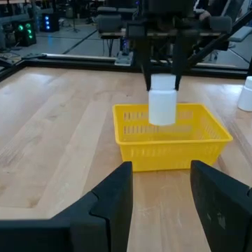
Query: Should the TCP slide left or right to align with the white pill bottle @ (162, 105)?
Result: right
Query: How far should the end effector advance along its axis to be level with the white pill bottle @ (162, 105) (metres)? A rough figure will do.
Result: 0.22 m
